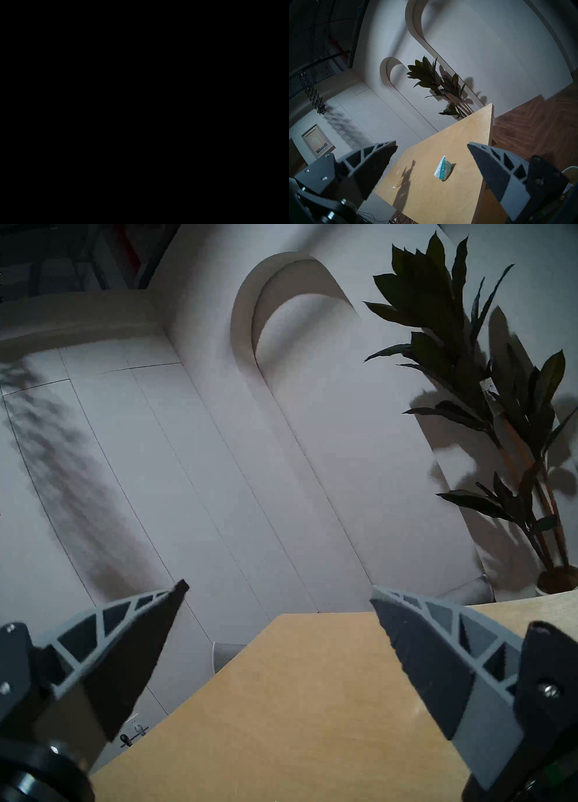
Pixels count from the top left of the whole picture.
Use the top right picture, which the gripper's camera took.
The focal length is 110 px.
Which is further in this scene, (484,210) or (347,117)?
(347,117)

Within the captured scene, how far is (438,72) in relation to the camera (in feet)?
5.39

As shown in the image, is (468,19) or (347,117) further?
(347,117)

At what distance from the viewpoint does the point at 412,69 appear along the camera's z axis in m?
1.42

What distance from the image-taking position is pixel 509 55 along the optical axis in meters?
1.24

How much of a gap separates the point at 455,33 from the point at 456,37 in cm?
6.2

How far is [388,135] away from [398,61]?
154.1 centimetres

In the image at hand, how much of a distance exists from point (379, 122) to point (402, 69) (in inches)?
49.24

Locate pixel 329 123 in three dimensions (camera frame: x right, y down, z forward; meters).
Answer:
(-1.921, 0.209, 1.760)

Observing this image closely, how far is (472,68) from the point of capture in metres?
1.57

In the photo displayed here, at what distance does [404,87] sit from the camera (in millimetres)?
2394

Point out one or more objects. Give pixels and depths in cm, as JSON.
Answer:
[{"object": "pouch", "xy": [442, 170], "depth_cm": 39.3}]

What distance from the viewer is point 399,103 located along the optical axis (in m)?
2.44

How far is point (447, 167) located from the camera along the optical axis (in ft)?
1.31

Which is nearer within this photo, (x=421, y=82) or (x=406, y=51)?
(x=421, y=82)

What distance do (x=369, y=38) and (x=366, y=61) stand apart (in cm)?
50.9

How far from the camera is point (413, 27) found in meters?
1.58

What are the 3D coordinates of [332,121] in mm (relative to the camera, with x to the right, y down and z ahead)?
(-1878, 170, 1820)
